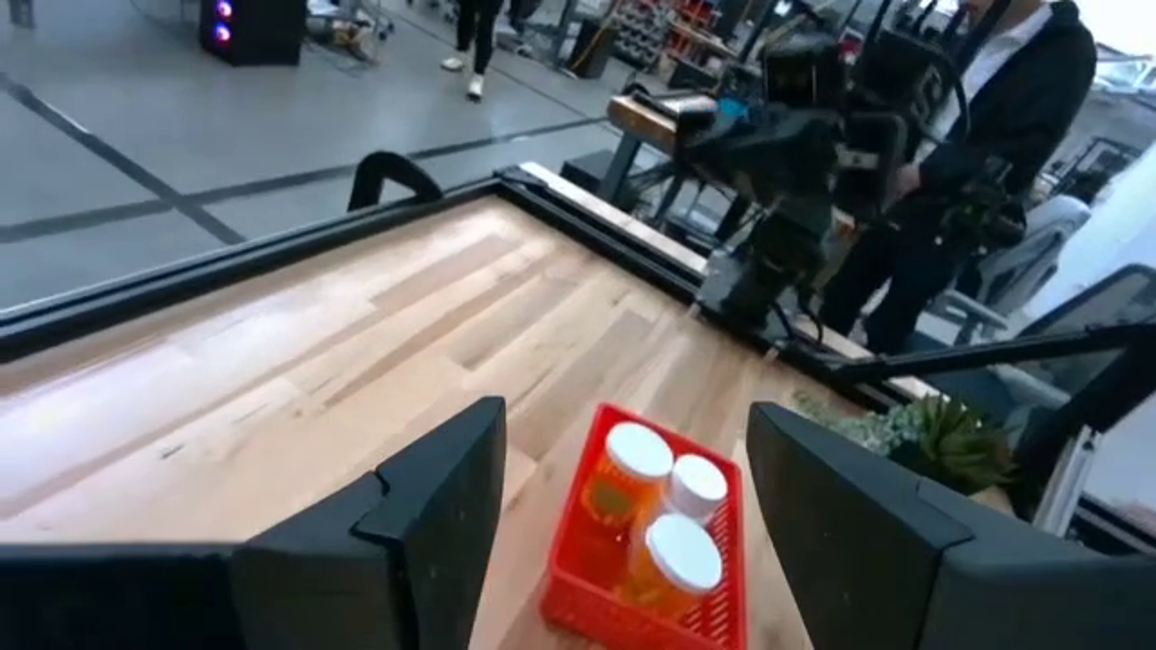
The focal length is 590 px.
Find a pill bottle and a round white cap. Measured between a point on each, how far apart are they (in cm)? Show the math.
Pill bottle: at (672, 576), depth ≈ 30.3 cm
Round white cap: at (696, 495), depth ≈ 36.0 cm
Gap across the image ≈ 3.5 cm
Depth gap = 36.0 - 30.3 = 5.7 cm
Total distance = sqrt(gap across the image^2 + depth gap^2) = sqrt(3.5^2 + 5.7^2) = 6.7 cm
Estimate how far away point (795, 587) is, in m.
0.089
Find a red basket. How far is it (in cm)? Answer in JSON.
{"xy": [584, 607], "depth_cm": 30.8}
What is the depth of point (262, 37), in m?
3.111
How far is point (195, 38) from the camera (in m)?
3.185
